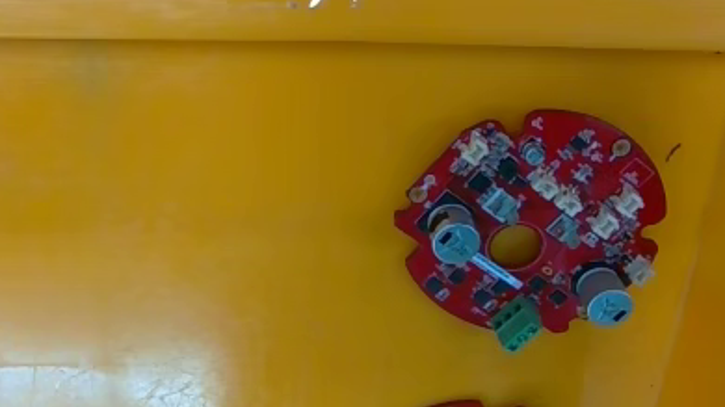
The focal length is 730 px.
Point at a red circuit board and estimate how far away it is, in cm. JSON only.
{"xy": [593, 168], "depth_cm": 24.7}
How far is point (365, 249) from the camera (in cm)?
26.9
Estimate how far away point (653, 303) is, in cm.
28.6
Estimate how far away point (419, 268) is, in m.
0.269
